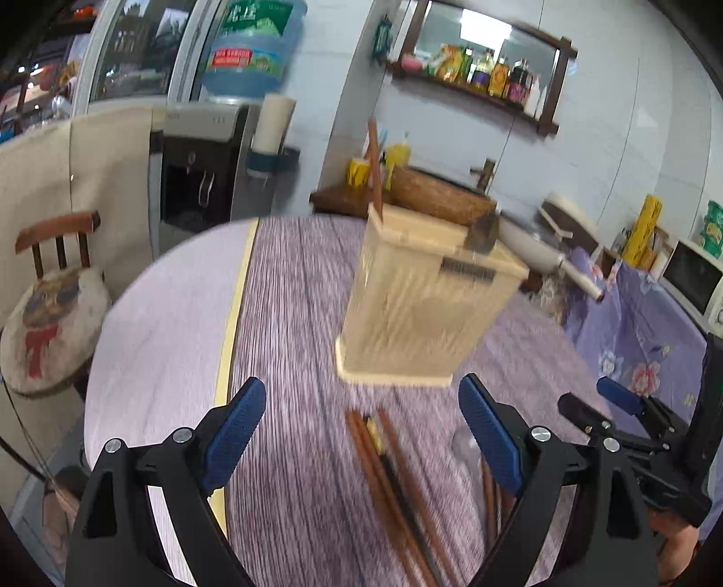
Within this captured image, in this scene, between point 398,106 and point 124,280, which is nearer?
point 124,280

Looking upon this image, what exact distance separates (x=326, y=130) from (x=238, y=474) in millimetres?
896

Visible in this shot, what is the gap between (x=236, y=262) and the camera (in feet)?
1.233

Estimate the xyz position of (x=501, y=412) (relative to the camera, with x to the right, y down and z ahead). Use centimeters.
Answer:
(4.7, 3.7, 8.0)

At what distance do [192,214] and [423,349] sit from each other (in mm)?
828

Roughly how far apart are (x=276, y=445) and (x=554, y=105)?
1.398m

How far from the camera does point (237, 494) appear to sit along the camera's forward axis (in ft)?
0.480

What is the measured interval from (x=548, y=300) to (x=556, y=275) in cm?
9.0

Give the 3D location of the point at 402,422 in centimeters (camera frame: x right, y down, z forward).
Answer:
(3.8, 11.2, 24.0)

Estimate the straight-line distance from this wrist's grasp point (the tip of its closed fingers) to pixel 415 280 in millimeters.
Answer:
94

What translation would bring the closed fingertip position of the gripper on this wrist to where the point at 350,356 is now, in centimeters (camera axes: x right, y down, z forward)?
(-1.1, 1.4, 12.1)

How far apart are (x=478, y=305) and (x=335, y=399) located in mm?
152

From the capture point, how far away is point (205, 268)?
0.343 m

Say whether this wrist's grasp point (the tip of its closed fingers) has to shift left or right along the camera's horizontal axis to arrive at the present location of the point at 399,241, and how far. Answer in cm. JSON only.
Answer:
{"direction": "right", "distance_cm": 2.4}

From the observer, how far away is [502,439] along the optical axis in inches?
2.76

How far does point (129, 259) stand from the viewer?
26.43 inches

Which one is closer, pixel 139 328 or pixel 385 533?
pixel 385 533

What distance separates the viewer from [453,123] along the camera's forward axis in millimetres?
945

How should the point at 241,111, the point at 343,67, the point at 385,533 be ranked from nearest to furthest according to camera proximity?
1. the point at 385,533
2. the point at 241,111
3. the point at 343,67

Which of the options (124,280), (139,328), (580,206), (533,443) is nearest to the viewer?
(533,443)

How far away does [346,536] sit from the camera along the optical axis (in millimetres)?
143

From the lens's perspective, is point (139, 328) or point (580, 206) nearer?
point (139, 328)

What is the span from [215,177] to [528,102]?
45.66 inches

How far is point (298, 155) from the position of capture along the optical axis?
75.9 cm

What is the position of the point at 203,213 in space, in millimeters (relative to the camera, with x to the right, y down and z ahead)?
(-483, -272, 713)

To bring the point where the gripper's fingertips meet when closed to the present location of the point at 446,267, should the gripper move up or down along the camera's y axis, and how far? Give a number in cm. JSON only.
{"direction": "up", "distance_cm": 6.1}

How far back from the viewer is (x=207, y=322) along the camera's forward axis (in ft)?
0.882
